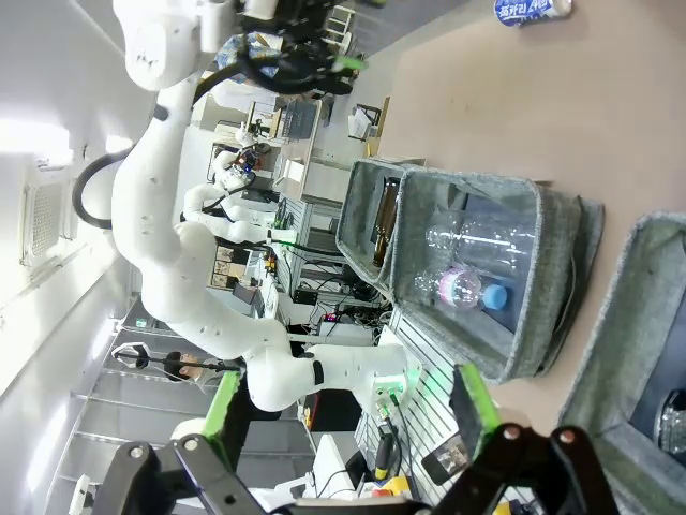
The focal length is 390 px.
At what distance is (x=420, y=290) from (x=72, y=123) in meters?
3.150

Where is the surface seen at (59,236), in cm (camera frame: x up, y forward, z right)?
(21.8, 251.8, -229.3)

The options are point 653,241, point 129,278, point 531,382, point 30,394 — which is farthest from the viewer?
point 129,278

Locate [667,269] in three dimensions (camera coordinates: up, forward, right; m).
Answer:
(-0.006, 0.263, 0.294)

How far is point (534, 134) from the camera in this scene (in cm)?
46.8

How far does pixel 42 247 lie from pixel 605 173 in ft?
10.389

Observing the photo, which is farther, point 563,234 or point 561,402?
point 561,402

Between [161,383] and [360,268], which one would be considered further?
[161,383]

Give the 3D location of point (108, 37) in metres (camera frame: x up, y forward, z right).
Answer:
(2.062, 2.618, -2.141)

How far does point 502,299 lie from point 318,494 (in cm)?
95.3

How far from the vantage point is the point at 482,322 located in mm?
514

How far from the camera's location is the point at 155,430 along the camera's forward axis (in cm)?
313.8

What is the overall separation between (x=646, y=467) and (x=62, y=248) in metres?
3.557

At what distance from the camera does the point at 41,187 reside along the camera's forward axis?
2.122 m

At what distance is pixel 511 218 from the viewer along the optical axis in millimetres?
495

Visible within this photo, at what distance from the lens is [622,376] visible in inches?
11.58

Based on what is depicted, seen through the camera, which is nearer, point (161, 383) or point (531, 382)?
point (531, 382)

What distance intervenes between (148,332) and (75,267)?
1.784 metres

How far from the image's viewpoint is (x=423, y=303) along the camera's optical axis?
0.624 meters

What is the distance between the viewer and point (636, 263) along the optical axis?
263 mm

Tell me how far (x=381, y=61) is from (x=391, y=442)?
339.9 cm

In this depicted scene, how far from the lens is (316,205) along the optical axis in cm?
243.6

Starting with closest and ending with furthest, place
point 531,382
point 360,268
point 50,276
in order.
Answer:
1. point 531,382
2. point 360,268
3. point 50,276
